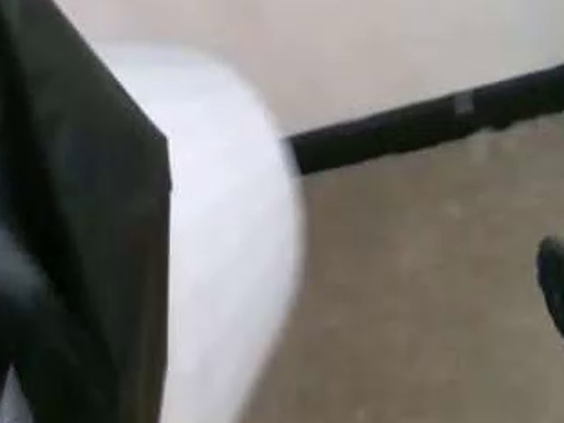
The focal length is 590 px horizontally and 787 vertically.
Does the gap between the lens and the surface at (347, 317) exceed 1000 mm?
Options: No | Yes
No
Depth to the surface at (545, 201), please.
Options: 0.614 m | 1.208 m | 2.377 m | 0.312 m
0.614 m
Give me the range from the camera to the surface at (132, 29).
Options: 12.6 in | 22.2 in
22.2 in
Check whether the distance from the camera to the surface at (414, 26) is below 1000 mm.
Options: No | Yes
Yes
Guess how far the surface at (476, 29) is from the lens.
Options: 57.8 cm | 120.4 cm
57.8 cm
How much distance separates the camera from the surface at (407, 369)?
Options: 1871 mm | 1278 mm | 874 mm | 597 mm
597 mm
